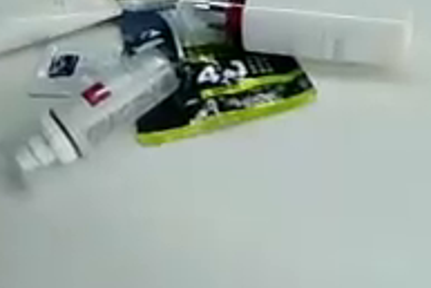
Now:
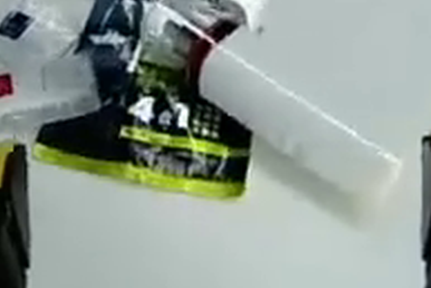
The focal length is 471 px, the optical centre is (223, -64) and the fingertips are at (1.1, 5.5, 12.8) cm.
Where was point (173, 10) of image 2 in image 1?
out of view
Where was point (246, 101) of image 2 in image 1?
[285, 33]
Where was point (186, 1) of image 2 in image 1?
out of view
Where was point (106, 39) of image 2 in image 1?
[146, 45]
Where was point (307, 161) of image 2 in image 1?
[345, 54]
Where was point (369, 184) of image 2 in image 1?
[394, 46]
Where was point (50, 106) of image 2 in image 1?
[143, 92]
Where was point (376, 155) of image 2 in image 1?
[389, 24]
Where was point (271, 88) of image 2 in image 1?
[298, 15]
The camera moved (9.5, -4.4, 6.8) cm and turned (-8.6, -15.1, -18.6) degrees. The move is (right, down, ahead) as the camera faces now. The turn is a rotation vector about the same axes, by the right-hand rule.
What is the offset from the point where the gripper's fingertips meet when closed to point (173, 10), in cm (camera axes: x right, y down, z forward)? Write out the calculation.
Match in image 1: out of view, so can't triangulate
Estimated depth: about 29.3 cm
Right of the camera = (x - centre x) * depth / focal length = (173 - 223) * 29.3 / 471 = -3.1 cm
Down from the camera = (y - centre y) * depth / focal length = (10 - (-64)) * 29.3 / 471 = 4.6 cm
From the fingertips = (right, down, depth) - fingertips = (-3.1, 4.6, 29.3) - (1.1, 5.5, 12.8) = (-4.2, -0.9, 16.5) cm
Between the fingers? no
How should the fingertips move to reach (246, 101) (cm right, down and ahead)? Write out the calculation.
Match in image 1: (285, 33)
Lens distortion: small
With the camera's turn undone = (285, 33) rotated by (8.6, 15.1, 18.6) degrees = (389, 1)
Parallax in x = 389 - 246 = 143 px
Pixels from centre = 389 - 223 = 166 px
Depth = (focal length * move right - pixels from centre * move ahead) / parallax = (471 * 9.5 - 166 * 6.8) / 143 = (4474.5 - 1128.8) / 143 = 3345.7 / 143 = 23.4 cm
Right of the camera: about 1.2 cm
Down from the camera: about 8.6 cm
From the fingertips = (right, down, depth) - fingertips = (1.2, 8.6, 23.4) - (1.1, 5.5, 12.8) = (0.1, 3.1, 10.6) cm
Between the fingers? no
